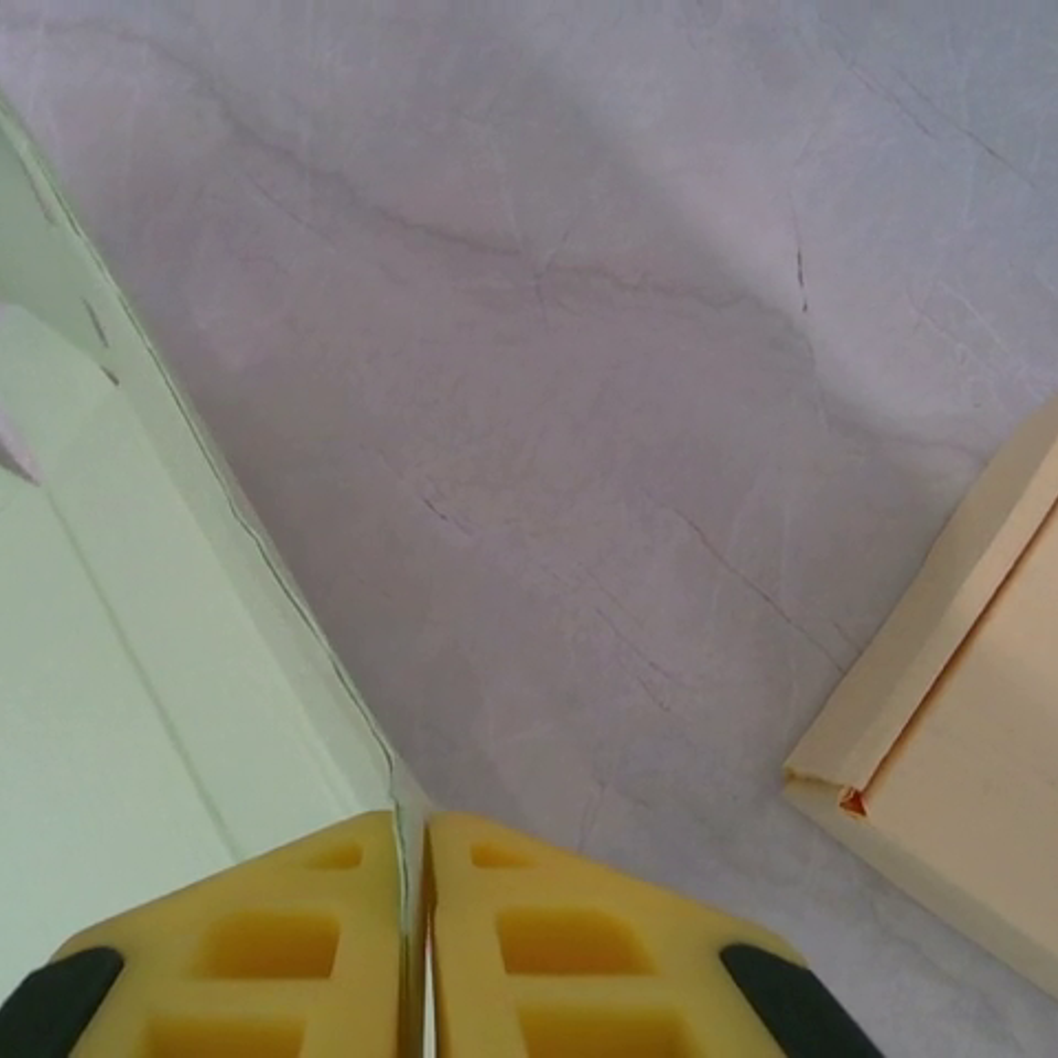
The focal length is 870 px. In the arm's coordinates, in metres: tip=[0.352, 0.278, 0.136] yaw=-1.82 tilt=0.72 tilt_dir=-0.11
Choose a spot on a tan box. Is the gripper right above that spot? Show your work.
Tan box: at (959, 759)
Going straight down, the gripper lands at: (478, 801)
Offset right in the picture ≈ 0.092 m
Offset up in the picture ≈ 0.009 m
Picture right, in the arm's axes = (cos(yaw), sin(yaw)) = (cos(-1.82), sin(-1.82)) = (-0.247, -0.969)
Picture up, in the arm's axes = (-sin(yaw), cos(yaw)) = (0.969, -0.247)
Move = offset right × picture right + offset up × picture up = 0.092 × (-0.247, -0.969) + 0.009 × (0.969, -0.247) = (-0.014, -0.091) m
Target = tip + move = (0.352, 0.278) + (-0.014, -0.091) = (0.338, 0.187) m
Distance to move = √((-0.014)² + (-0.091)²) = 0.092 m
Lined up (within 0.02 m)? 0.092 ≥ 0.02, so no
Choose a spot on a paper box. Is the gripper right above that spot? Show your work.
Paper box: at (45, 699)
Going straight down, the gripper lands at: (478, 801)
Offset right in the picture ≈ -0.116 m
Offset up in the picture ≈ 0.025 m
Picture right, in the arm's axes = (cos(yaw), sin(yaw)) = (cos(-1.82), sin(-1.82)) = (-0.247, -0.969)
Picture up, in the arm's axes = (-sin(yaw), cos(yaw)) = (0.969, -0.247)
Move = offset right × picture right + offset up × picture up = -0.116 × (-0.247, -0.969) + 0.025 × (0.969, -0.247) = (0.053, 0.106) m
Target = tip + move = (0.352, 0.278) + (0.053, 0.106) = (0.405, 0.384) m
Distance to move = √(0.053² + 0.106²) = 0.119 m
Lined up (within 0.02 m)? 0.119 ≥ 0.02, so no
